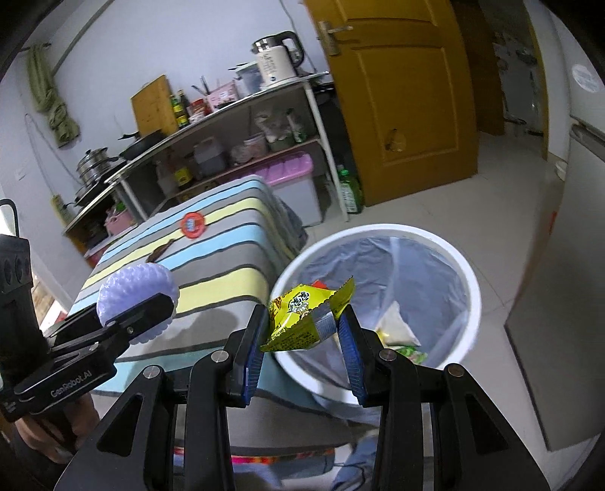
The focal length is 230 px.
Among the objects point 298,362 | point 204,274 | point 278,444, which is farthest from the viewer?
point 204,274

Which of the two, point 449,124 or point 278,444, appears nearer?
point 278,444

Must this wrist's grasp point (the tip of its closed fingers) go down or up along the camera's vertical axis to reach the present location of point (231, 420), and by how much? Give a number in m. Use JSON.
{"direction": "down", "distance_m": 0.089}

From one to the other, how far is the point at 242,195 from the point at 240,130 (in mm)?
1010

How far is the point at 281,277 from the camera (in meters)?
0.300

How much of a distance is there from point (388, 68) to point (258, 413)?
1209 millimetres

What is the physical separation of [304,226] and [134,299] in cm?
110.7

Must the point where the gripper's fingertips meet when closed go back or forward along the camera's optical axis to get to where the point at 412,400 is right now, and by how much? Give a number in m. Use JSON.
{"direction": "back", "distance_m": 0.076}

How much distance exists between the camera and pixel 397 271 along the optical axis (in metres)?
0.327

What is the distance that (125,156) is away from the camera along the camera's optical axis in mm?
911

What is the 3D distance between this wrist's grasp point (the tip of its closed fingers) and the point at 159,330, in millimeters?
114

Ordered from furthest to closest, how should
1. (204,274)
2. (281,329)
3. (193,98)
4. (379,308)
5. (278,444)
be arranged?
1. (193,98)
2. (379,308)
3. (204,274)
4. (278,444)
5. (281,329)

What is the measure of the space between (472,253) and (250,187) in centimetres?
86.1

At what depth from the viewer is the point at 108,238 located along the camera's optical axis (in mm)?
1088

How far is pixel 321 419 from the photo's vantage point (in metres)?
0.222

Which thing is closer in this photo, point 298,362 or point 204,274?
point 298,362

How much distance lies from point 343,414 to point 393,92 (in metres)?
1.171

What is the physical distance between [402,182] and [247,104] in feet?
2.845

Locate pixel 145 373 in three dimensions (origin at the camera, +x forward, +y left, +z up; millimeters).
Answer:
(61, 55, -42)

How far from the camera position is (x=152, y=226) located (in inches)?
21.05

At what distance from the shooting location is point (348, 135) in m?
0.963

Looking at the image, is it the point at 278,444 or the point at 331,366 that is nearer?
the point at 278,444

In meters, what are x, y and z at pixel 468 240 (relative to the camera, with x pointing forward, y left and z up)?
(0.817, -0.726, 0.060)

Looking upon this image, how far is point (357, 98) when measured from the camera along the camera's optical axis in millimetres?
846

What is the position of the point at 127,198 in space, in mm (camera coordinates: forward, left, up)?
(939, 903, 291)

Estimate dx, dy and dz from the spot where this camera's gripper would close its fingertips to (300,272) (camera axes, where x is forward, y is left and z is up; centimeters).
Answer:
(18.7, 0.1, 1.1)

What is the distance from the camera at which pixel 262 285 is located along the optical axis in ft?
0.874
